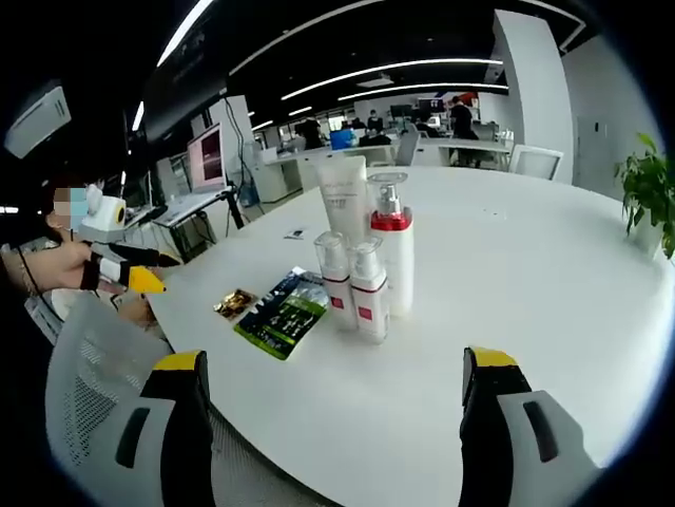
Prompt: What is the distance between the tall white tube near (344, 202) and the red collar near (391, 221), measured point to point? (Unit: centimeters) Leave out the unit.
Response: 5.6

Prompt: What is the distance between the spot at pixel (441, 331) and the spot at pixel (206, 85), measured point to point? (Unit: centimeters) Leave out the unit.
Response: 82.7

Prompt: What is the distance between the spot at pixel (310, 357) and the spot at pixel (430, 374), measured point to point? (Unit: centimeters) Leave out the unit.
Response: 13.3

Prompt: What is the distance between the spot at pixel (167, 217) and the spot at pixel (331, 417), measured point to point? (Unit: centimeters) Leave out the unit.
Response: 78.0

